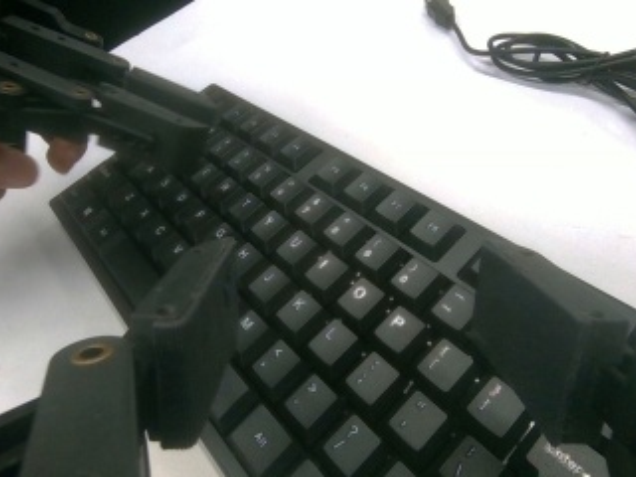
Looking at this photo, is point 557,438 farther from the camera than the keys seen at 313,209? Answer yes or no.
no
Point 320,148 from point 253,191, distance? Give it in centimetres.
Around 4.1 centimetres.
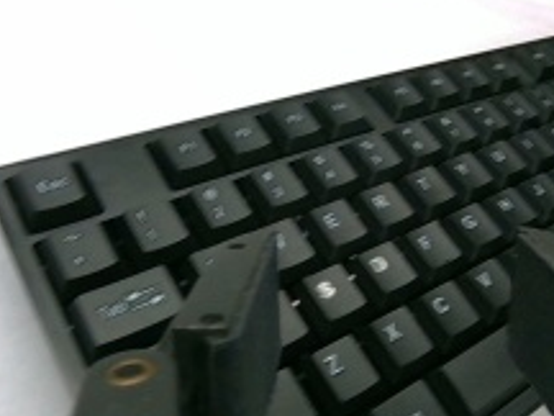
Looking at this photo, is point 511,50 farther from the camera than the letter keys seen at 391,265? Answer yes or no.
yes
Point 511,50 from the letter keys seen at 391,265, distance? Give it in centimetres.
Around 14.9 centimetres.
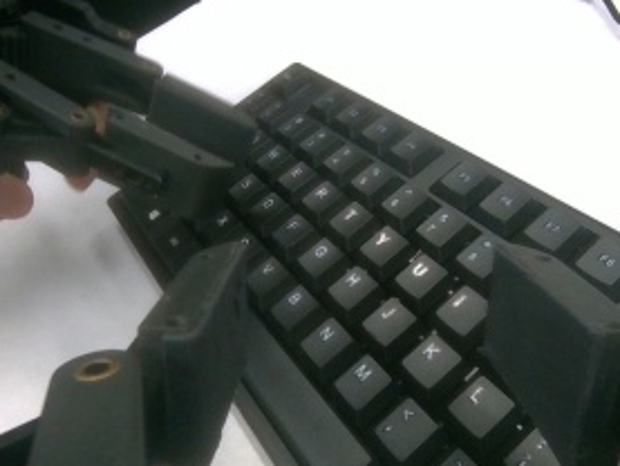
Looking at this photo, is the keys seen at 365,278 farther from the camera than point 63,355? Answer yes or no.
no
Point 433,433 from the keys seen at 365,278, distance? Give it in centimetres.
Around 5.6 centimetres.
